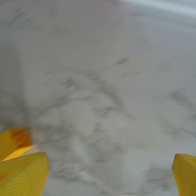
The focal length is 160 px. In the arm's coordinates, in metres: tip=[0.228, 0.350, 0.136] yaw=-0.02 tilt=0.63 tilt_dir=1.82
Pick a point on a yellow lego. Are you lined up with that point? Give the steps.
Yellow lego: at (8, 143)
Spot straight below the gripper: (129, 142)
Gap right in the picture ≈ -0.154 m
Gap up in the picture ≈ -0.001 m
Picture right, in the arm's axes = (cos(yaw), sin(yaw)) = (cos(-0.02), sin(-0.02)) = (1.000, -0.020)
Picture up, in the arm's axes = (-sin(yaw), cos(yaw)) = (0.020, 1.000)
Move = gap right * picture right + gap up * picture up = -0.154 * (1.000, -0.020) + (-0.001) * (0.020, 1.000) = (-0.154, 0.002) m
Goal = tip + move = (0.228, 0.350) + (-0.154, 0.002) = (0.074, 0.352) m
Length of the move = sqrt((-0.154)^2 + 0.002^2) = 0.154 m
Lined up (within 0.02 m)? 0.154 >= 0.02, so no
